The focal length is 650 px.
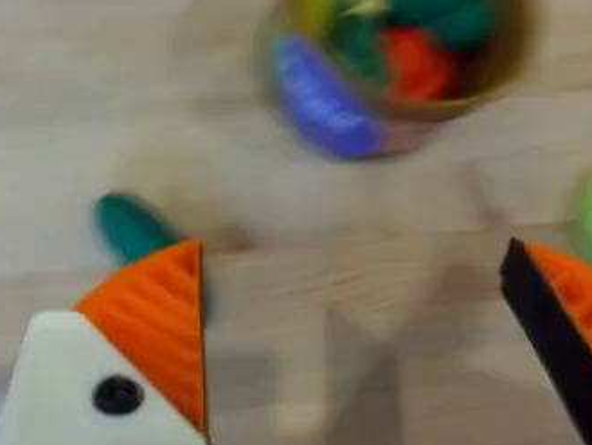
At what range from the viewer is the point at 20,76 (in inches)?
15.32

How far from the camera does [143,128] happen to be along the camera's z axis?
40.1cm

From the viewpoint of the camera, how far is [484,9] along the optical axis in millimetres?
387

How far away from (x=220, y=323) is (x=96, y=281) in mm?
76

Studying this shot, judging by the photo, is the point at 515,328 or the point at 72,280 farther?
the point at 515,328

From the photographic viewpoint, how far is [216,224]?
0.396 metres

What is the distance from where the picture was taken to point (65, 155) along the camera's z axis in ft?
1.253

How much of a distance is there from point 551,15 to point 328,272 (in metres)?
0.273

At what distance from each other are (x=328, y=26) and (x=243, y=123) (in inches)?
3.27

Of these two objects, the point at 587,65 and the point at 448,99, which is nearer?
the point at 448,99

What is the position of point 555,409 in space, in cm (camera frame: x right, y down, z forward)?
(15.4, 11.3, 41.9)

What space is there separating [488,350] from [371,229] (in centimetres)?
10.1

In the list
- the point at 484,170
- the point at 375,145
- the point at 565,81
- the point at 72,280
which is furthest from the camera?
the point at 565,81

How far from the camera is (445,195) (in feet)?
1.459

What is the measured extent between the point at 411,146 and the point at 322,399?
6.37 inches

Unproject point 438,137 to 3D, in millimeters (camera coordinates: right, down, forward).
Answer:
(93, -56, 457)

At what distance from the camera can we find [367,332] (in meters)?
0.402

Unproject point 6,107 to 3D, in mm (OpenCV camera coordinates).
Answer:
(-176, -70, 380)

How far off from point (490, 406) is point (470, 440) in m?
0.025

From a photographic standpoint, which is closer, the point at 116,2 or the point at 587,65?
the point at 116,2

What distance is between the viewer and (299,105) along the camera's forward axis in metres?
0.394

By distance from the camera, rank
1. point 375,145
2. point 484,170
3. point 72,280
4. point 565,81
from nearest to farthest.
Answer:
point 72,280, point 375,145, point 484,170, point 565,81

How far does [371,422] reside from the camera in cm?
38.6
